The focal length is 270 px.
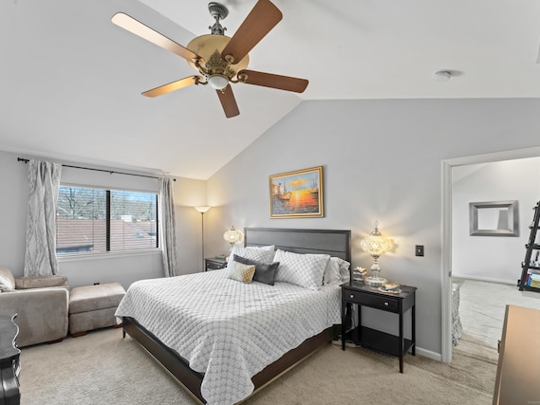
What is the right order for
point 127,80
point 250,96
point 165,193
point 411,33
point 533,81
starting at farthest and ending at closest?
point 165,193 > point 250,96 > point 127,80 > point 533,81 > point 411,33

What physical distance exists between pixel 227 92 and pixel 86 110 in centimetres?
209

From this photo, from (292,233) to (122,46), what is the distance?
9.82ft

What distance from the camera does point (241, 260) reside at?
3571 millimetres

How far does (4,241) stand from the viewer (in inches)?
140

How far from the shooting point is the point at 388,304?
2.72m

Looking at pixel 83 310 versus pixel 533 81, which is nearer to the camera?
pixel 533 81

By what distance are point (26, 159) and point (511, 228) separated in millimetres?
8950

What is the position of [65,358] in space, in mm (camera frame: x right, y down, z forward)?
(-2133, 1625, 2734)

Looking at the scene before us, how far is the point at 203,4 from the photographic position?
184 centimetres

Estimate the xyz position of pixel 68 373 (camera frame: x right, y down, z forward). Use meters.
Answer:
(-1.90, 1.61, 2.48)

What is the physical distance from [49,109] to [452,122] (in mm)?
4364

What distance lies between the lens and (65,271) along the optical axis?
4011 mm

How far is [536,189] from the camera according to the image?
5.74 m

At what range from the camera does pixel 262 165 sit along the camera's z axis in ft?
15.3

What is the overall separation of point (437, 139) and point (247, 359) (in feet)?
9.13

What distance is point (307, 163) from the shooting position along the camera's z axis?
4023 mm

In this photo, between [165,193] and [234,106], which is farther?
[165,193]

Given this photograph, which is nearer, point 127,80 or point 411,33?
point 411,33

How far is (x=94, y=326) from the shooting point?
11.1ft

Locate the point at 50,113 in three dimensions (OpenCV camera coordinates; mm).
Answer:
(-2576, -1046, 3079)

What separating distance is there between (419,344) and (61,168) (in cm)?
526

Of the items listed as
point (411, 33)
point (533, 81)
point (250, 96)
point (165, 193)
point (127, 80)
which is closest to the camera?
point (411, 33)
